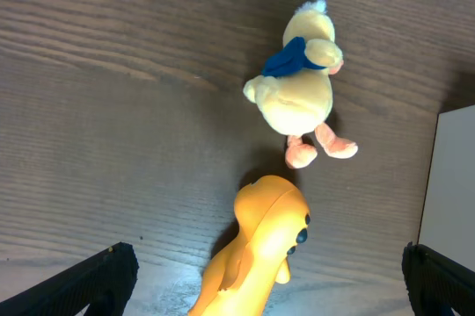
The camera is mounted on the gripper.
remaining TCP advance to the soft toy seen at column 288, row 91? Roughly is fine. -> 0.16 m more.
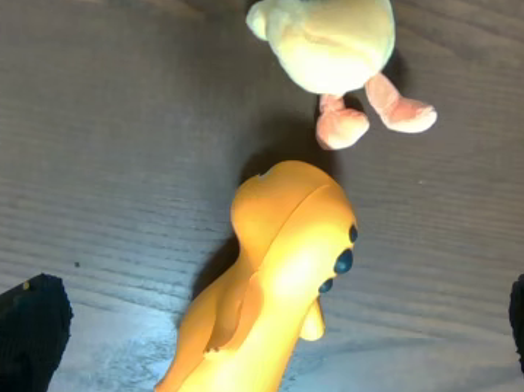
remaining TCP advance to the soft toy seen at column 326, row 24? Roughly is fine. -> 0.16 m more.
